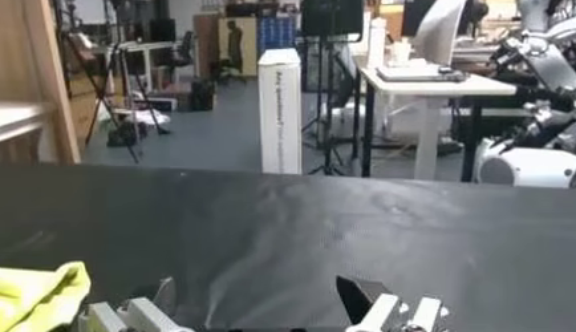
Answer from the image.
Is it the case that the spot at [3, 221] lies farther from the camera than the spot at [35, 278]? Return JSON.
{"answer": true}
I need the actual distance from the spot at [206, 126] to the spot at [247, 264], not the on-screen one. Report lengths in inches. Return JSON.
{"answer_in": 159.7}
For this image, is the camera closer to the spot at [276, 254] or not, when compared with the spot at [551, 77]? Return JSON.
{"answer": true}
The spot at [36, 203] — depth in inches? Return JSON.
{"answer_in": 19.7}
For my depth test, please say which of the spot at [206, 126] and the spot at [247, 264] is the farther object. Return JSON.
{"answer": "spot at [206, 126]"}
